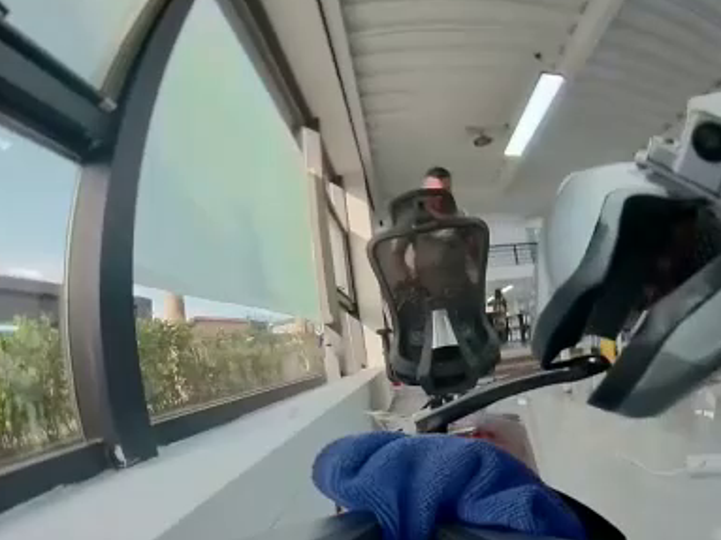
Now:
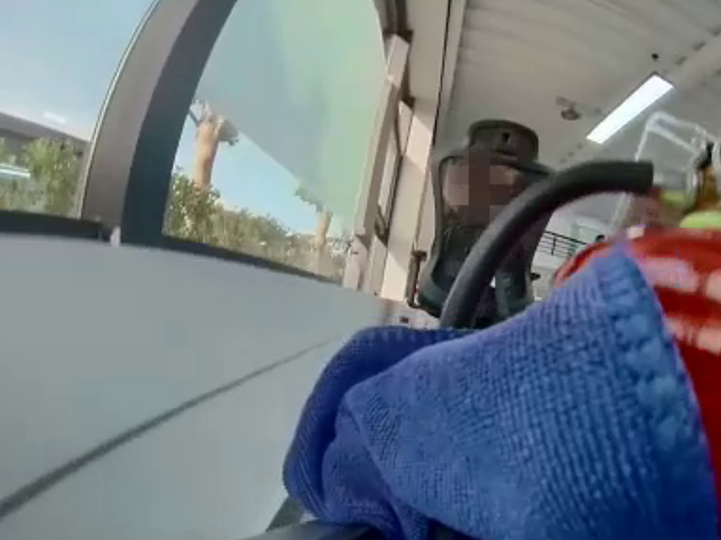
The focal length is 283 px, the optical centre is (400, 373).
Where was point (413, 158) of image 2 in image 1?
[357, 231]
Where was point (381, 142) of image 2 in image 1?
[321, 232]
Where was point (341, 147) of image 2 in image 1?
[286, 256]
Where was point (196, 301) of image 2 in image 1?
[197, 535]
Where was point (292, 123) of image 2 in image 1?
[232, 262]
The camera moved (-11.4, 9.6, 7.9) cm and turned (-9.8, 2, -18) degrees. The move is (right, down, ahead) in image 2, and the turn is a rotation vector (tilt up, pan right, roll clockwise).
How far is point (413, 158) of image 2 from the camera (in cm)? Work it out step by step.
In image 1: (357, 231)
Lens distortion: too large to triangulate
Depth ≈ 249.6 cm
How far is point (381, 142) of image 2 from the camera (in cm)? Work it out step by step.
In image 1: (321, 232)
Lens distortion: too large to triangulate
Depth ≈ 166.2 cm
